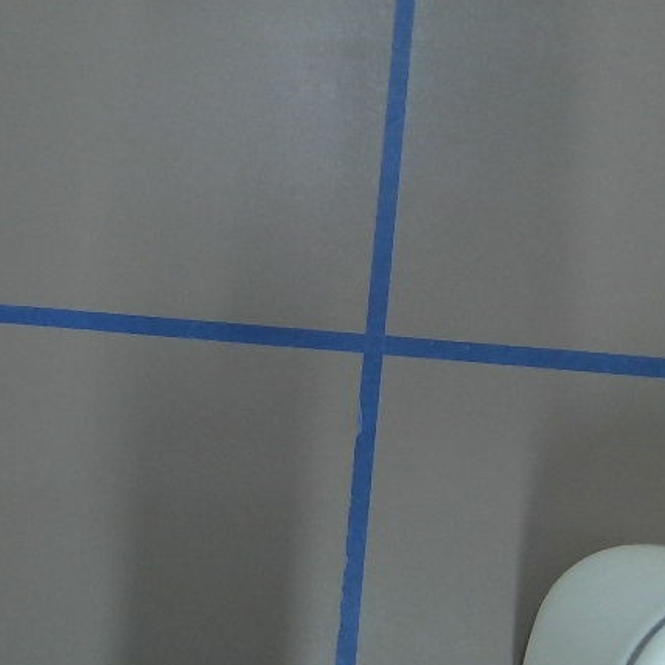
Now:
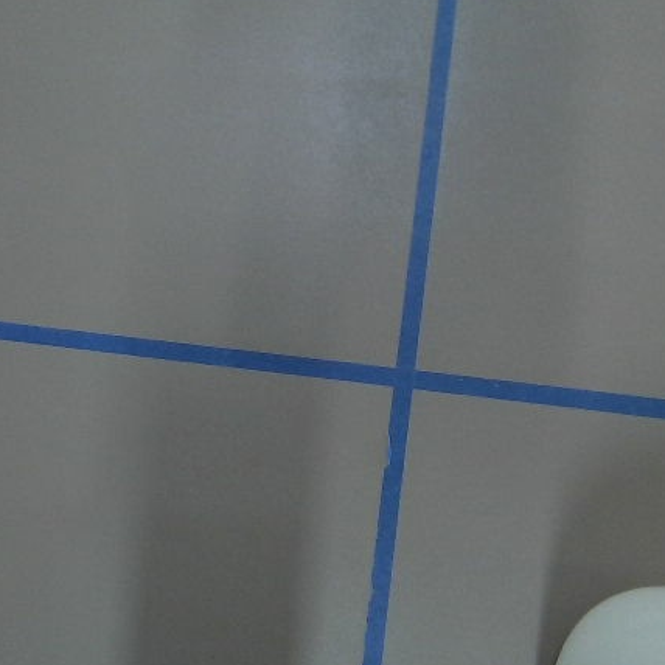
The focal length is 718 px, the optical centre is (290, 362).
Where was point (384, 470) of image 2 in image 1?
[356, 437]
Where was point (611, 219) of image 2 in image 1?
[580, 176]
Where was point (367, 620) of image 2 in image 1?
[343, 589]
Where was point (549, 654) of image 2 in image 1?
[526, 617]
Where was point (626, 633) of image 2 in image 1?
[599, 589]
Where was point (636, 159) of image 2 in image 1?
[604, 113]
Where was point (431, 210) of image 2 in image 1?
[397, 172]
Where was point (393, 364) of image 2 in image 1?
[363, 330]
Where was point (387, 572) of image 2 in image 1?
[362, 540]
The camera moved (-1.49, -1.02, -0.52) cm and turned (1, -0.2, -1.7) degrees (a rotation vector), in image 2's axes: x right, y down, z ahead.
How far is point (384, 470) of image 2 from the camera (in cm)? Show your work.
In image 1: (356, 437)
Lens distortion: small
Without the rotation = (356, 437) rotated by (-1, 0.2, 1.7) degrees = (356, 452)
Parallax in x = 356 − 384 = -28 px
Pixels from centre = 356 − 290 = 66 px
Depth = (focal length × move right − pixels from centre × move ahead) ÷ parallax = (718 × (-1.49) − 66 × (-0.52)) ÷ (-28) = (-1069.82 − (-34.32)) ÷ (-28) = -1035.5 ÷ (-28) = 37.0 cm
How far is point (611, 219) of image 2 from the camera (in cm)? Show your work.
In image 1: (580, 176)
Lens distortion: small
Without the rotation = (580, 176) rotated by (-1, 0.2, 1.7) degrees = (587, 198)
Parallax in x = 587 − 611 = -24 px
Pixels from centre = 587 − 290 = 297 px
Depth = (focal length × move right − pixels from centre × move ahead) ÷ parallax = (718 × (-1.49) − 297 × (-0.52)) ÷ (-24) = (-1069.82 − (-154.44)) ÷ (-24) = -915.38 ÷ (-24) = 38.1 cm
